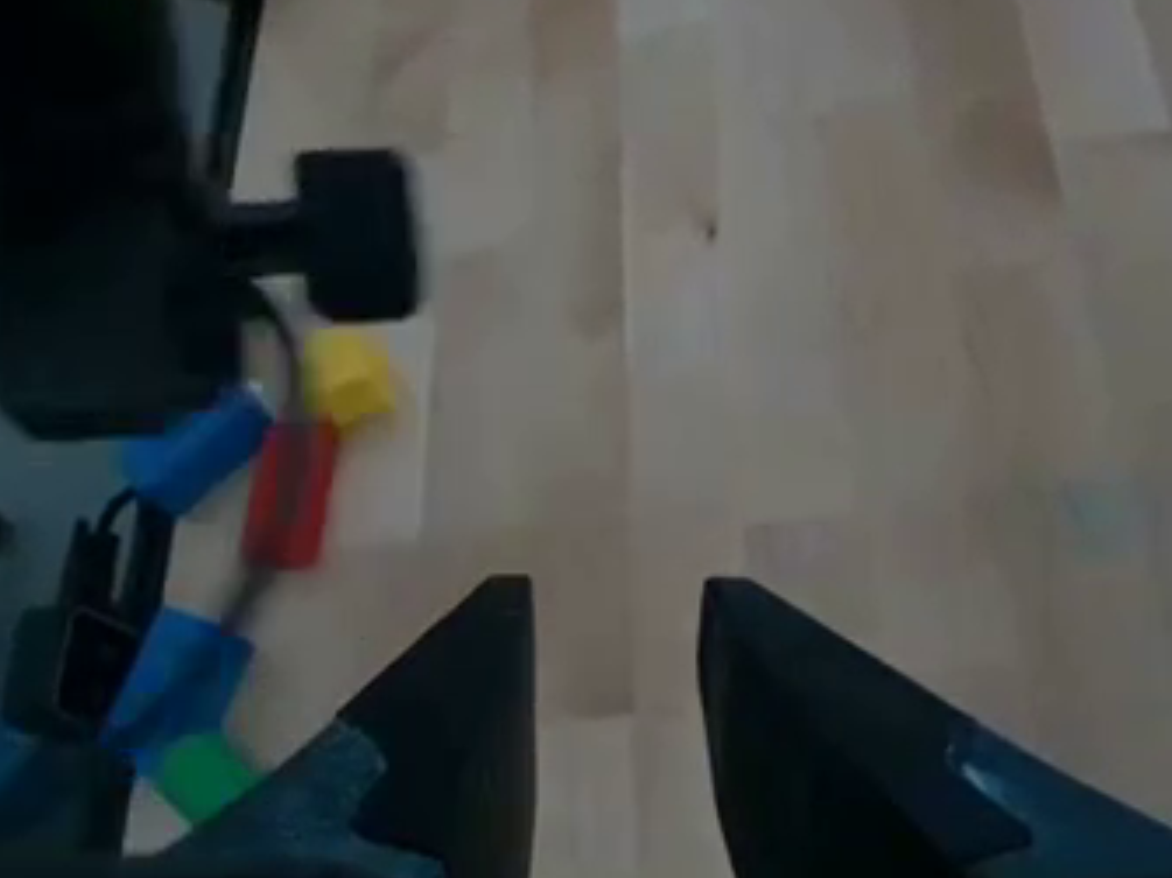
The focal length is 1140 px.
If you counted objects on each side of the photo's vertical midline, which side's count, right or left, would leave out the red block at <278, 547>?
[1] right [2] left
[1] right
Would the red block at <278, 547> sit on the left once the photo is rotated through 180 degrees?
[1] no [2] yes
[1] no
